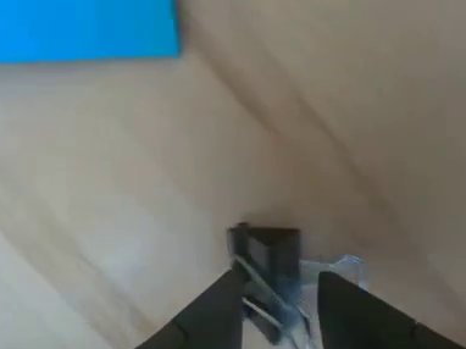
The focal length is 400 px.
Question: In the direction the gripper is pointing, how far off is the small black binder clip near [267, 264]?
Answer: 0.5 cm.

